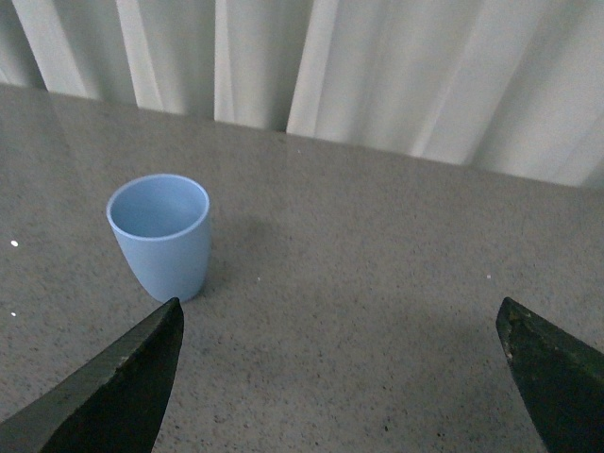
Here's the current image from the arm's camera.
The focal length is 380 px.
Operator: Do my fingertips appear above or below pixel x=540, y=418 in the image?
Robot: In the image, the fingertips are above pixel x=540, y=418.
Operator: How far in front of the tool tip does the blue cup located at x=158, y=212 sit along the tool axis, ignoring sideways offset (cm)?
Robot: Around 22 centimetres to go.
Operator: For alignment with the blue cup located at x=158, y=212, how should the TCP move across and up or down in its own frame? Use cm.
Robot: It's 14 centimetres left and 8 centimetres down.
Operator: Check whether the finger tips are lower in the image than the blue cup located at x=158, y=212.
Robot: Yes.
